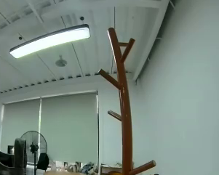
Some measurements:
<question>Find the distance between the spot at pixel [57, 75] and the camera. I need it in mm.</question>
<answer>Looks like 2405 mm.</answer>
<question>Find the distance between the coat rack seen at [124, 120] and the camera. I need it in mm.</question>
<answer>Looks like 293 mm.</answer>
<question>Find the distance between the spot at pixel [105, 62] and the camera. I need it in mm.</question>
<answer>Looks like 2326 mm.</answer>
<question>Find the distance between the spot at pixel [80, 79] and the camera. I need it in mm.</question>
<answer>Looks like 2626 mm.</answer>
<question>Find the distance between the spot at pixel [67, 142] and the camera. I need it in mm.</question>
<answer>Looks like 2079 mm.</answer>
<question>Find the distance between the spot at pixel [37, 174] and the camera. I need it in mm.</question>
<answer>Looks like 1548 mm.</answer>
